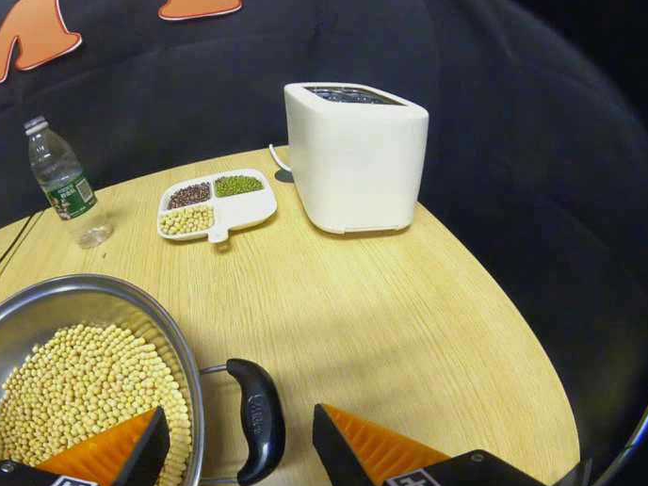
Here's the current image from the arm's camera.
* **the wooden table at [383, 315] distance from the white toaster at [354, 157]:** 14.8 cm
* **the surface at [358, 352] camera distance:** 20.7 cm
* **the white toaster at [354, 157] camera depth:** 25.2 cm
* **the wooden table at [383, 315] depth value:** 23.5 cm
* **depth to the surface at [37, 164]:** 21.7 cm
